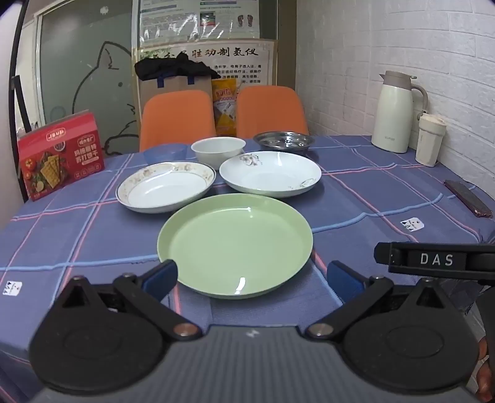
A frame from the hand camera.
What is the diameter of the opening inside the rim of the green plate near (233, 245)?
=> About 17 cm
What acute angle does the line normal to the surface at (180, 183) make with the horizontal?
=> About 83 deg
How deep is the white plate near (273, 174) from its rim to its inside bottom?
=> About 3 cm
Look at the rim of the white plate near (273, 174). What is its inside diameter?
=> About 17 cm
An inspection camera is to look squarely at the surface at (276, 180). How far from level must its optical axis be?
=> About 89 deg
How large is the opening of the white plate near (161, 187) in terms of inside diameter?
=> About 16 cm
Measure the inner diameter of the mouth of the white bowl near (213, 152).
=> About 10 cm
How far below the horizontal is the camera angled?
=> About 31 deg
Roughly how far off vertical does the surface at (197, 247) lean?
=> About 88 deg
